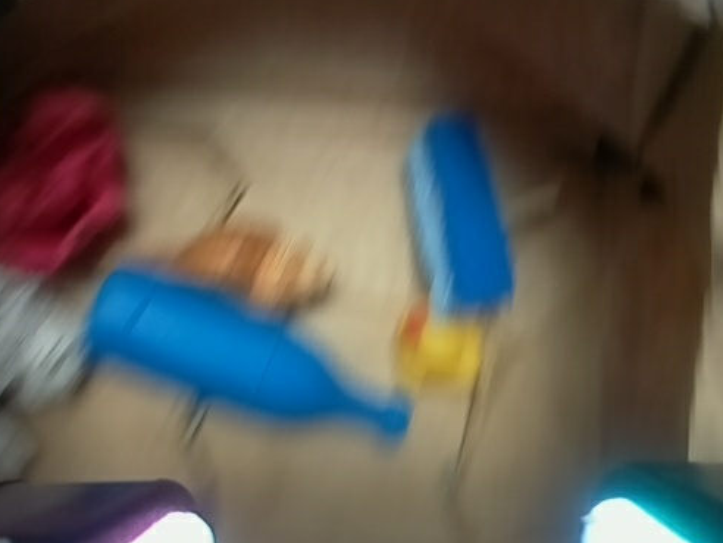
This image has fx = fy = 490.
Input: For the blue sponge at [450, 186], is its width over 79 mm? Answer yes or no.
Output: no
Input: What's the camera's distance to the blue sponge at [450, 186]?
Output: around 17.5 cm
